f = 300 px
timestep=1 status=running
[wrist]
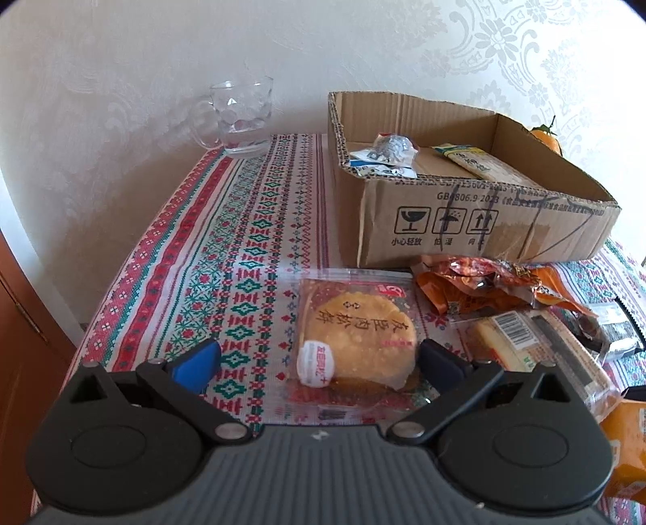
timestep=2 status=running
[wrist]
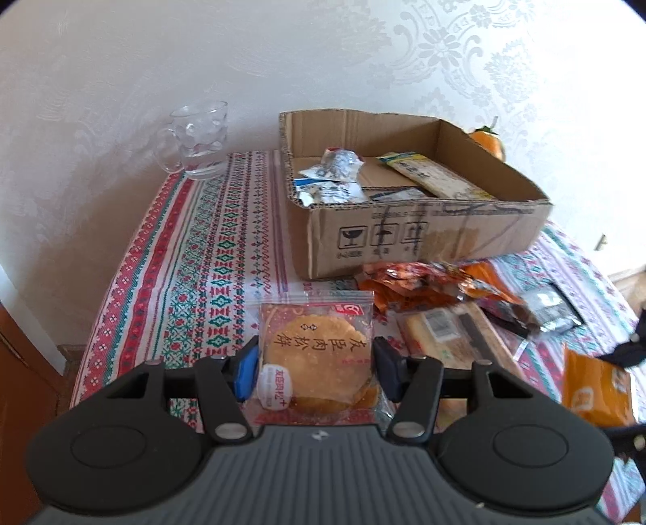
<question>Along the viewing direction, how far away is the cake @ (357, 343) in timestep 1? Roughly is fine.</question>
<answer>13 cm</answer>
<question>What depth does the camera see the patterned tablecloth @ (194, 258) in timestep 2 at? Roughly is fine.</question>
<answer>25 cm</answer>
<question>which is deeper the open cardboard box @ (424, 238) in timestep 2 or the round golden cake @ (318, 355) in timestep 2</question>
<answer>the open cardboard box</answer>
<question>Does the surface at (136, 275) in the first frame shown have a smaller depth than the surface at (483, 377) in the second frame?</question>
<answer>no</answer>
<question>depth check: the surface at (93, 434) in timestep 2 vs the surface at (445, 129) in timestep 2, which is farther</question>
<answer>the surface at (445, 129) in timestep 2</answer>
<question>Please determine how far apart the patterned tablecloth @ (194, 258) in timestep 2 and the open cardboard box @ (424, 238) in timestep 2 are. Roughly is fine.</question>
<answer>20 cm</answer>
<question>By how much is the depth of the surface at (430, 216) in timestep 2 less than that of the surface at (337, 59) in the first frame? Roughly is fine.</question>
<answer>13 cm</answer>
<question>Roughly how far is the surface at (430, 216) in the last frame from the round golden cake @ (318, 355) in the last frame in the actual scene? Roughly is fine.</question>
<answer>14 cm</answer>
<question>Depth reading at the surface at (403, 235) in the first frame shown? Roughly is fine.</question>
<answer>18 cm</answer>
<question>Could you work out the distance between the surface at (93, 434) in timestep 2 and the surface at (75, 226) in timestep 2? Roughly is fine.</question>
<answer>59 cm</answer>
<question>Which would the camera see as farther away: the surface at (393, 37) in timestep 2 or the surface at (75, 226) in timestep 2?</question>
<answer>the surface at (75, 226) in timestep 2</answer>
